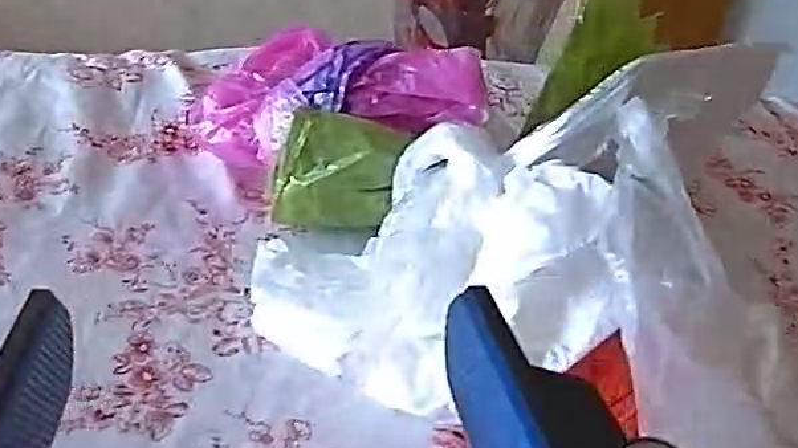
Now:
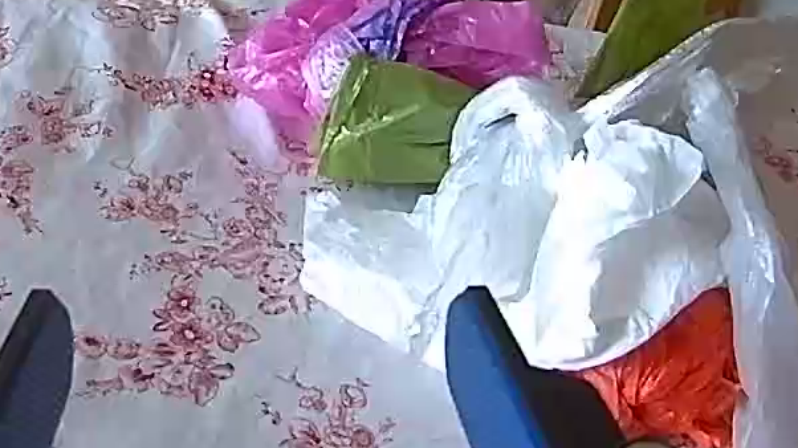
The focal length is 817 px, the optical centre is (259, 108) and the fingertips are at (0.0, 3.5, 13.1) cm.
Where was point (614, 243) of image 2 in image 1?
[532, 279]
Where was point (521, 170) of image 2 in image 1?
[452, 212]
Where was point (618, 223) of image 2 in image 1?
[533, 262]
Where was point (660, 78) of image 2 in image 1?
[586, 115]
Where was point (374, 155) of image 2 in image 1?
[322, 202]
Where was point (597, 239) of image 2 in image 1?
[516, 276]
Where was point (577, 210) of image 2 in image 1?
[499, 249]
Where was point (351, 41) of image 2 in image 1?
[297, 95]
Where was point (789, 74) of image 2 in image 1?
[720, 101]
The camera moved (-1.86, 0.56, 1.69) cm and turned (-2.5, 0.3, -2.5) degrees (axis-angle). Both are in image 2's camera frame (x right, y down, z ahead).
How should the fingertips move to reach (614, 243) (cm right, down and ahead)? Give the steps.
Match in image 1: (532, 279)
Lens distortion: too large to triangulate
Depth by eye ≈ 17.6 cm
Right of the camera ≈ 8.3 cm
Down from the camera ≈ 3.1 cm
From the fingertips = (right, down, depth) - fingertips = (8.3, 3.1, 17.6) - (0.0, 3.5, 13.1) = (8.3, -0.4, 4.5) cm
Between the fingers? no
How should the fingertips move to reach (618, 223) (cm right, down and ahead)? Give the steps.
Match in image 1: (533, 262)
Lens distortion: too large to triangulate
Depth by eye ≈ 17.8 cm
Right of the camera ≈ 8.5 cm
Down from the camera ≈ 2.7 cm
From the fingertips = (right, down, depth) - fingertips = (8.5, 2.7, 17.8) - (0.0, 3.5, 13.1) = (8.5, -0.8, 4.7) cm
Between the fingers? no
